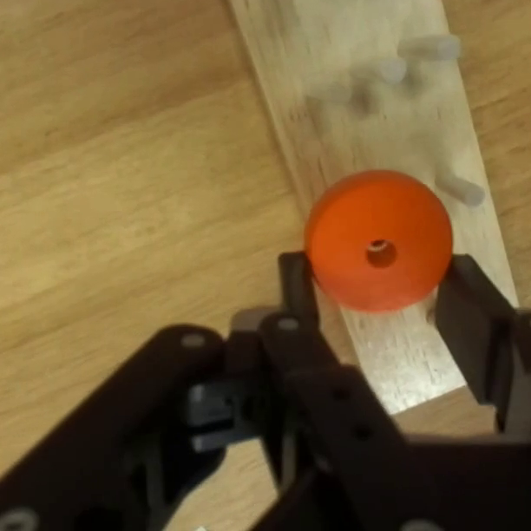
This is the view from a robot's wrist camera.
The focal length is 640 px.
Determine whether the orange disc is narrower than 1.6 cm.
no
